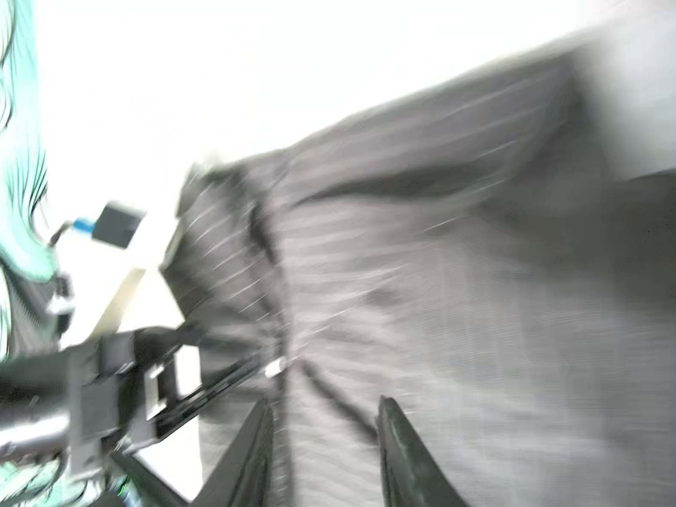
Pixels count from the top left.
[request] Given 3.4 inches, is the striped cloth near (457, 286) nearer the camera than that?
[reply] No
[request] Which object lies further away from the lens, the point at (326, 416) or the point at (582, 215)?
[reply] The point at (326, 416)
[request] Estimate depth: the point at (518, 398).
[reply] ~6.2 inches
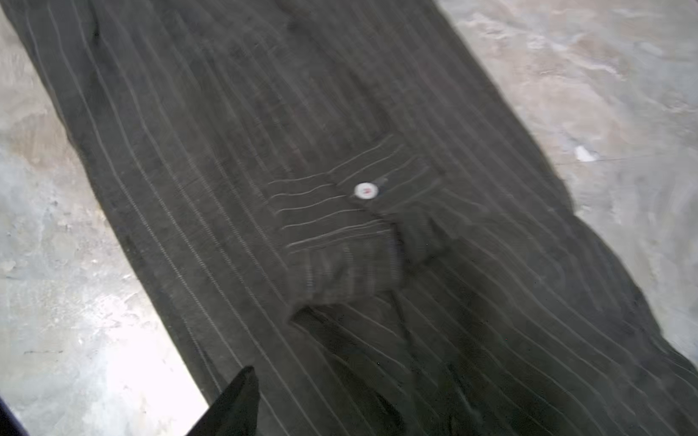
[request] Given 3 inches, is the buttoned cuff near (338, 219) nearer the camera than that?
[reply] No
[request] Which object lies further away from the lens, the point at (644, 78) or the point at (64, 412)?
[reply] The point at (644, 78)
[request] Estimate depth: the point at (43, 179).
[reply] ~6.0 inches
